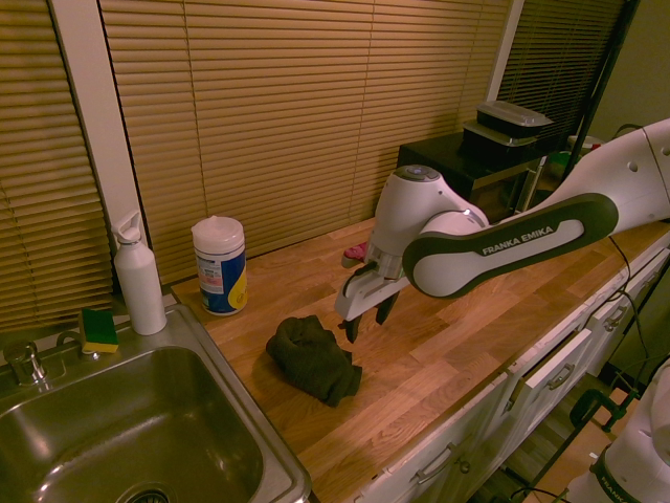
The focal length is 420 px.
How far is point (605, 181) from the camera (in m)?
0.472
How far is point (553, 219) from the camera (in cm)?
48.1
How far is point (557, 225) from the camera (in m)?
0.482
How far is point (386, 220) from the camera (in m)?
0.642
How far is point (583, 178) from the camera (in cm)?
48.7
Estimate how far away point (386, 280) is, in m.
0.711
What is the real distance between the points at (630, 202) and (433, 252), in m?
0.222
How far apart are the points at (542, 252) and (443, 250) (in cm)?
11.5
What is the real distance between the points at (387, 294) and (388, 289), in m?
0.014
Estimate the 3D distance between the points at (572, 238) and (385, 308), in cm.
40.3
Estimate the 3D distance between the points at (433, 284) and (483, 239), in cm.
8.6
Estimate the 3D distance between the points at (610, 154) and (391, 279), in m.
0.355
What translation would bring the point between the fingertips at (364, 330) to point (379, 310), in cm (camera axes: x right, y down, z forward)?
3.0, -3.7, 1.3
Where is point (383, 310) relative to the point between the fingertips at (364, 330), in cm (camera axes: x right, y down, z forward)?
3.8, -3.9, 0.4
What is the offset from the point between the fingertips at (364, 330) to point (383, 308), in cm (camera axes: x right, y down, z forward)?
3.7, -4.3, 0.2
